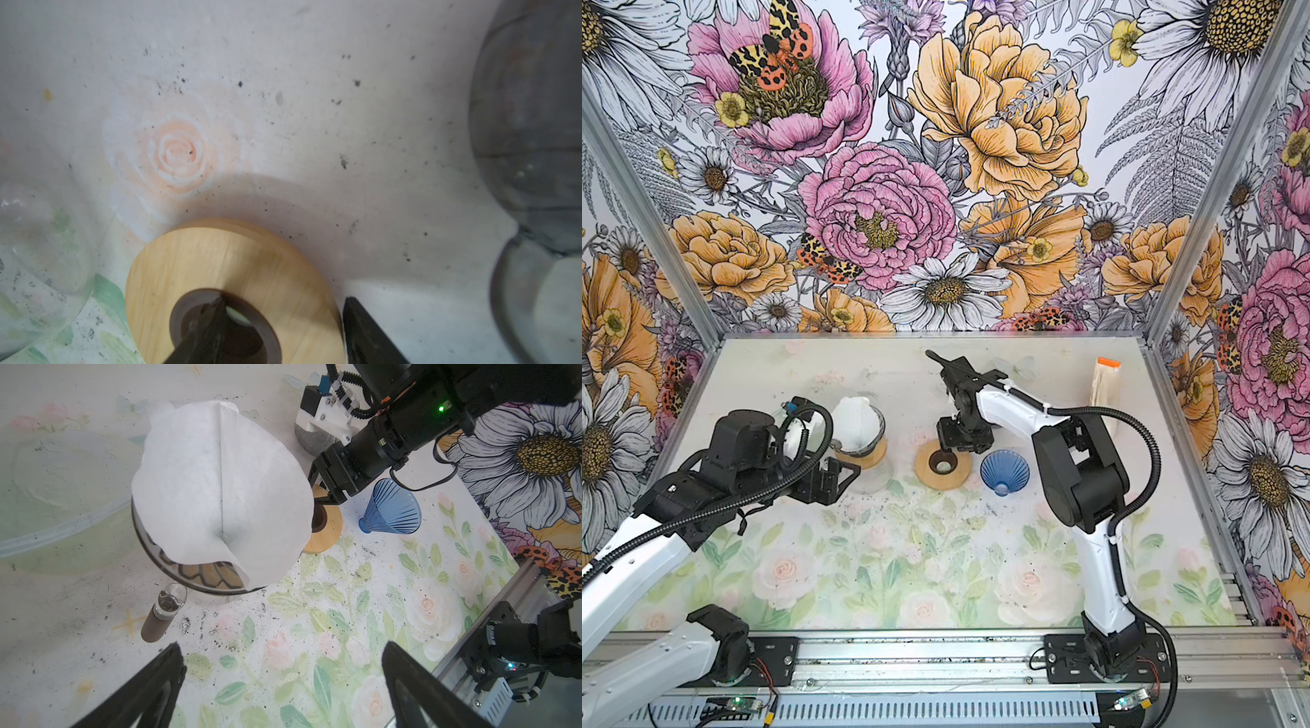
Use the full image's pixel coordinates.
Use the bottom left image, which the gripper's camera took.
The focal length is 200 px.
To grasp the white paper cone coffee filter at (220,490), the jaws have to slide left.
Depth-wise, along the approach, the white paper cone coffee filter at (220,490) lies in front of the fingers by 105 mm.
